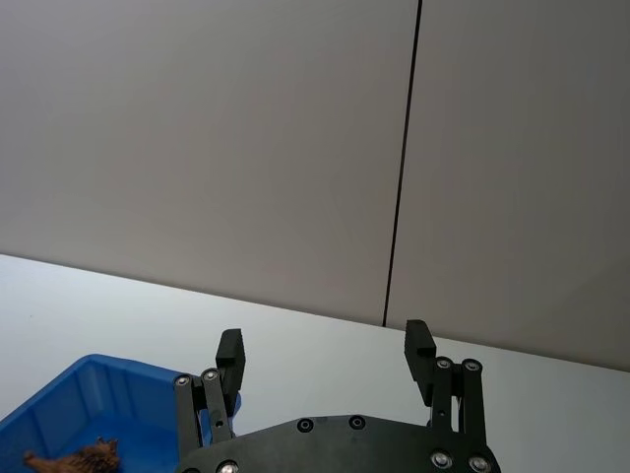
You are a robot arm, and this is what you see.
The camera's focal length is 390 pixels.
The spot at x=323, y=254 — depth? Around 56.9 cm.
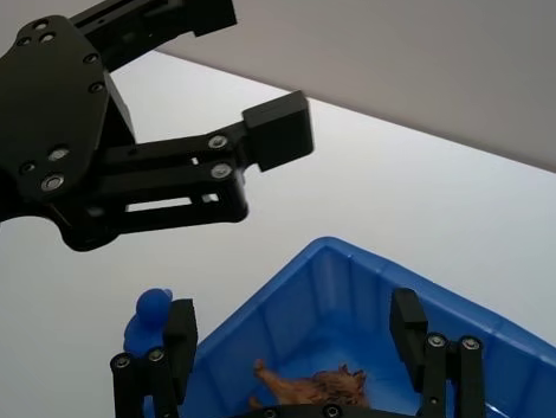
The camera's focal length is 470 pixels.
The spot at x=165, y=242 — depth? Around 48.9 cm.
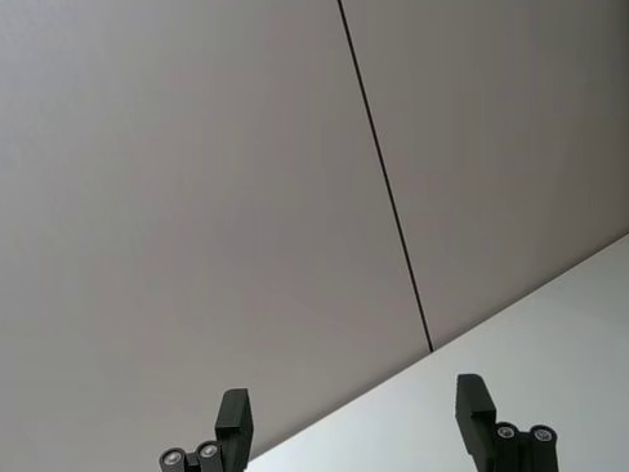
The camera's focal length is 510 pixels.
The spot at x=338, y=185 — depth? Around 52.6 cm.
